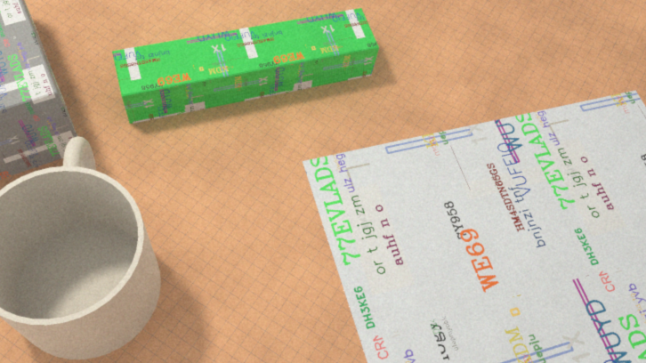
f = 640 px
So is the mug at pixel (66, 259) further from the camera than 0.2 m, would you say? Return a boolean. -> true
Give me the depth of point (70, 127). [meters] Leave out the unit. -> 0.433
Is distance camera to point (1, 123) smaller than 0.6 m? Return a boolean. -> true
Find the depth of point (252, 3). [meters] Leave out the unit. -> 0.544
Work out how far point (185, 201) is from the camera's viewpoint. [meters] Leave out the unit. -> 0.453
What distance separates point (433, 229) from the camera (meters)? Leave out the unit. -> 0.464
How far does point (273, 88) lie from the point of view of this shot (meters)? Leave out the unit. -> 0.494
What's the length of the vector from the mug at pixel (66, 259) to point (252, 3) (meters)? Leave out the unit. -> 0.261
